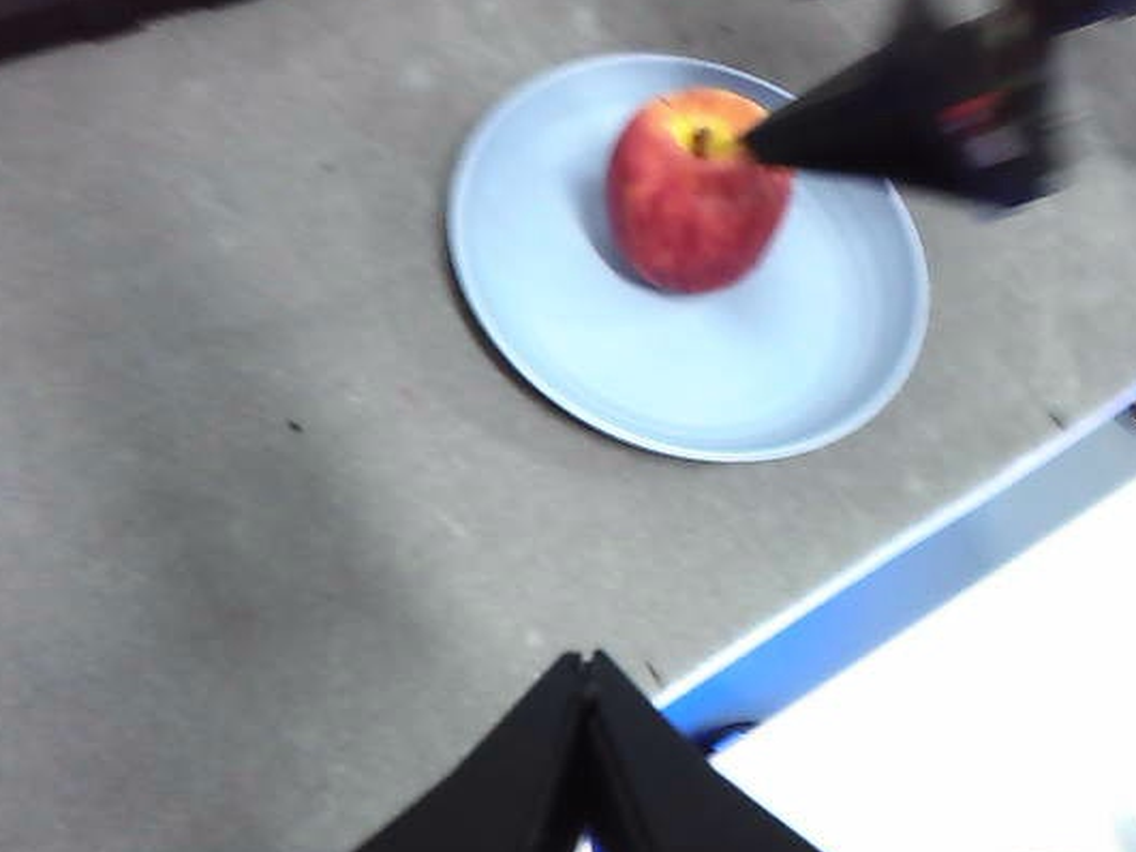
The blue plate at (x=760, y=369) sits 399 millimetres from the camera.
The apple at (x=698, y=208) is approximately 69 millimetres in width.
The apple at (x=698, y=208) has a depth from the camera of 360 millimetres.
